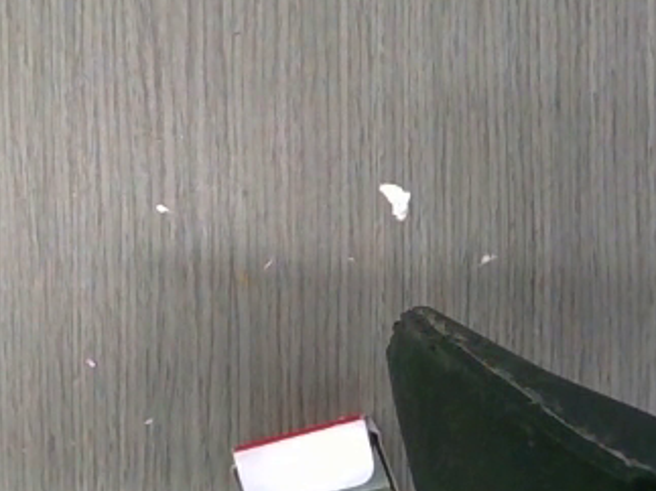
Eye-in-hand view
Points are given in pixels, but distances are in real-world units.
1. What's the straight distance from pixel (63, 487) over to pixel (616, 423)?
Estimated: 19.1 centimetres.
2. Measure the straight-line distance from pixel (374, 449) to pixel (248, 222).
Close to 6.8 centimetres.
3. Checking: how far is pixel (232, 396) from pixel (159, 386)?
Somewhere around 2.1 centimetres.
